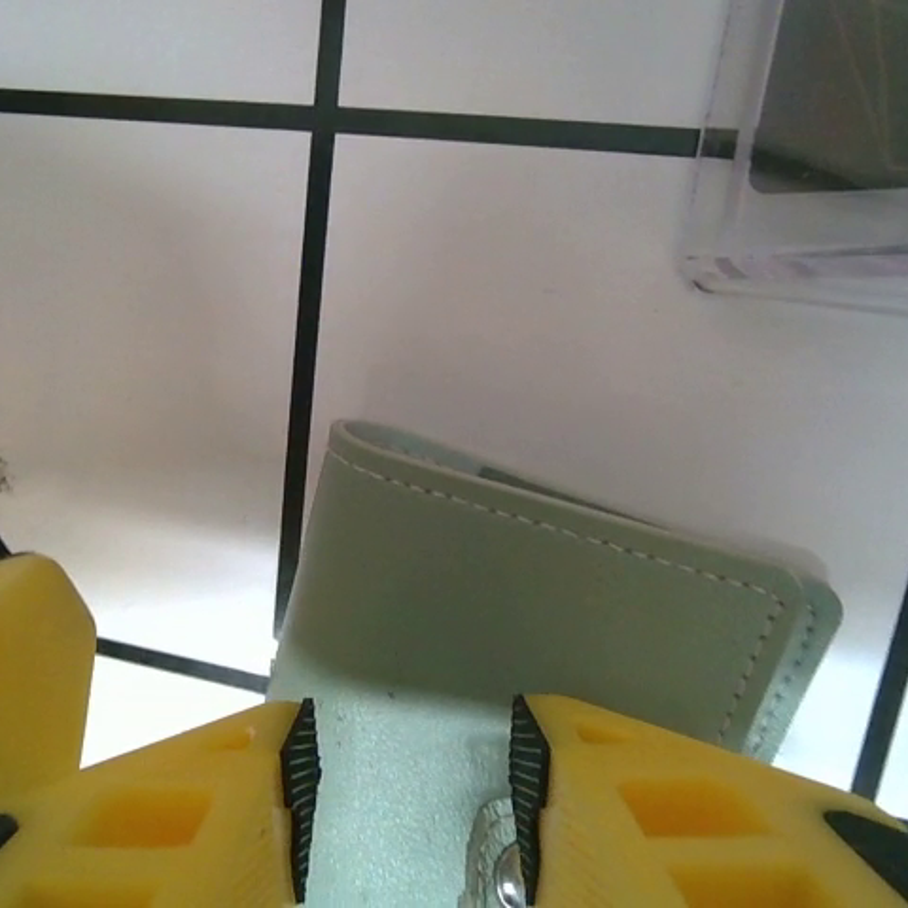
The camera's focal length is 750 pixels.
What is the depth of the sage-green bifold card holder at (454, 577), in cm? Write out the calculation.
Physical size: about 8.2 cm
Edge pixels: (304, 546), (817, 665)
Size in the image = sqrt((817 - 304)^2 + (665 - 546)^2) = 527 px
Depth = focal length * physical size / size in the image = 750 * 8.2 / 527 = 11.7 cm
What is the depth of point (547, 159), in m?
0.112
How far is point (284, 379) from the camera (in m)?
0.128
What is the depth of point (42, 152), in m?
0.130
